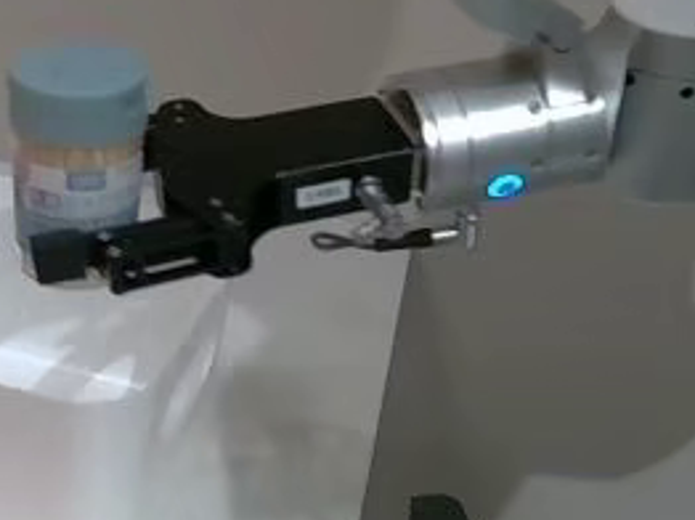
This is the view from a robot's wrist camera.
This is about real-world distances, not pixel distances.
Operator: So how far is the spot at pixel (123, 256) from the spot at pixel (33, 245)?
Robot: 1.3 inches
Operator: How much farther into the scene does the spot at pixel (632, 11) lie than the spot at pixel (19, 192)?
Robot: 2.3 inches
Operator: What's the z-distance of the spot at pixel (33, 245) from the camera?
Robot: 14.0 inches
Operator: Please tell me the depth of the spot at pixel (123, 256) as seen from the camera.
Robot: 14.0 inches
Operator: camera distance: the spot at pixel (600, 1) less than the spot at pixel (566, 362)? (Y/N)
Robot: Y
Operator: The spot at pixel (579, 420) is less than 20 inches from camera, true? (Y/N)
Robot: N
